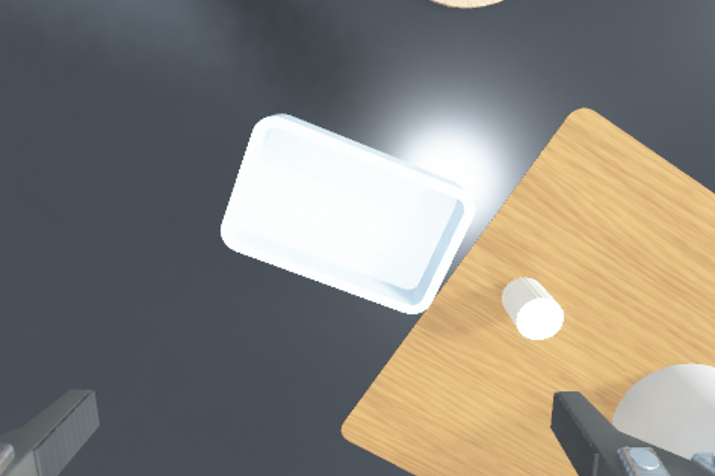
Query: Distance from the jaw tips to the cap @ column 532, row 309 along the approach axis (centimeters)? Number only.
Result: 14.5
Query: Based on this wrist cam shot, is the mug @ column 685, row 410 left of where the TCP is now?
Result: no
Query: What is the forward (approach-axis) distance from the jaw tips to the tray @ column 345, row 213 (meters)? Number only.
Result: 0.168
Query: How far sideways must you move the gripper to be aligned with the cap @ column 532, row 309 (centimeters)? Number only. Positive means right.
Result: 10.7
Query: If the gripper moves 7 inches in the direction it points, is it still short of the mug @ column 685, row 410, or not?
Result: no
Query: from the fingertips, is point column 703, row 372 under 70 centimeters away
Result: yes
